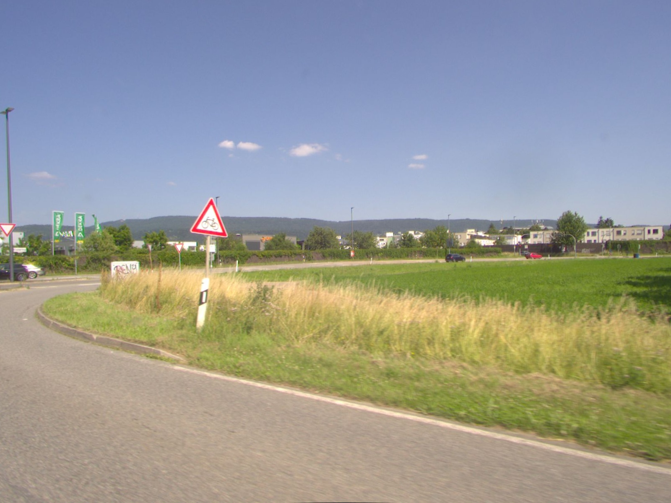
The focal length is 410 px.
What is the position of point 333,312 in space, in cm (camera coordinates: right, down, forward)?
(-4, 122, 846)

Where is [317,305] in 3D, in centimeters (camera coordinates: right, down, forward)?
(-44, 128, 1013)

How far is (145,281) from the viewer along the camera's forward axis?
12.5 m

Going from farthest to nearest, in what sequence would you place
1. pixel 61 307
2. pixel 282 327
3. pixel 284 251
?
pixel 284 251
pixel 61 307
pixel 282 327

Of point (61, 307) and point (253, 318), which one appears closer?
point (253, 318)

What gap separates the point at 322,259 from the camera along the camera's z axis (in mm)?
78745

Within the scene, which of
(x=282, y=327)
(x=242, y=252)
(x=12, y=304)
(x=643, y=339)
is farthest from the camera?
(x=242, y=252)

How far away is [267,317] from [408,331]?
3160 mm

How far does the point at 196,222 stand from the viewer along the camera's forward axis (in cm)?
814

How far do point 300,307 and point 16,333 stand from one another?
6.45 metres

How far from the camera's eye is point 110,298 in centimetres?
1423

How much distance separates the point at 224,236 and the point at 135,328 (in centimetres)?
258

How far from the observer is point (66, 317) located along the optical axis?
9.98 meters

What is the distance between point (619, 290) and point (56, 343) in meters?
28.3

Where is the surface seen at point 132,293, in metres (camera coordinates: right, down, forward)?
(-6.03, 1.20, 12.33)

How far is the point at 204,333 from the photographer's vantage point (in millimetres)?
7249

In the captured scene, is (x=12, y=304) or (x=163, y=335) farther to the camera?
(x=12, y=304)

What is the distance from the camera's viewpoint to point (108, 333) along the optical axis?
7.99 m

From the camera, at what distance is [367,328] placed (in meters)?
7.35

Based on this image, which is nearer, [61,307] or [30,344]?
[30,344]

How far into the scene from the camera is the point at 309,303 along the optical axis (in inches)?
371

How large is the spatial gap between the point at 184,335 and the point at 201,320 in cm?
43

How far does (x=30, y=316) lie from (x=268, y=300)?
7.76 m
